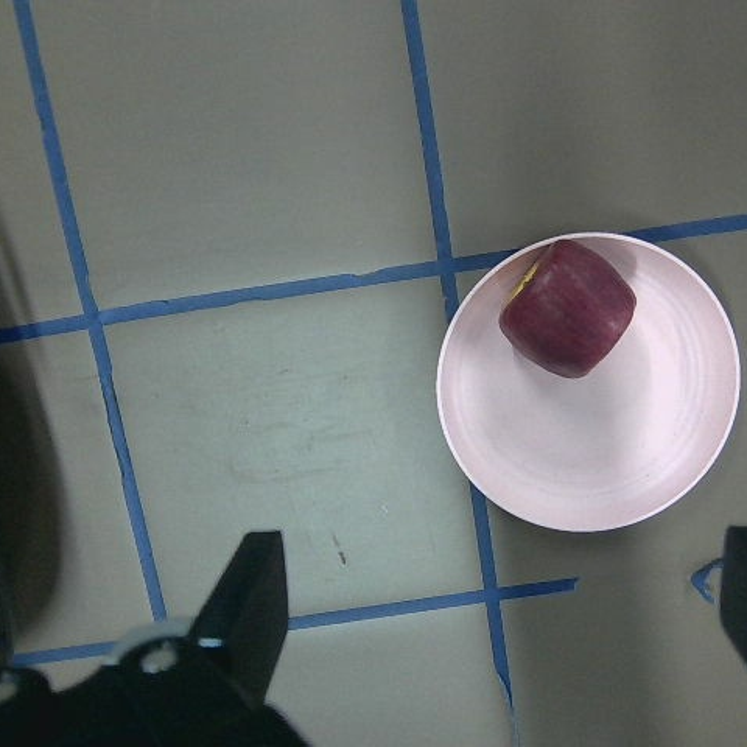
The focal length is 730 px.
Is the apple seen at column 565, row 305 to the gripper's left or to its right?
Right.
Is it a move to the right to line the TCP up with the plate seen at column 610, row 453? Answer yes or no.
Yes.
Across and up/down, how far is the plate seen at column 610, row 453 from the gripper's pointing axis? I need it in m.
Right: 0.091 m, then down: 0.087 m.
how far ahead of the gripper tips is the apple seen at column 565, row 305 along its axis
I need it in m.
Around 0.261 m.
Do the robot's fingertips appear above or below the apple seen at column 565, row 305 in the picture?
Below.
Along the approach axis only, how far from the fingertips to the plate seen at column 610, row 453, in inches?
Around 13.0 in.
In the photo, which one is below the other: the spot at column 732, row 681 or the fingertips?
The spot at column 732, row 681.
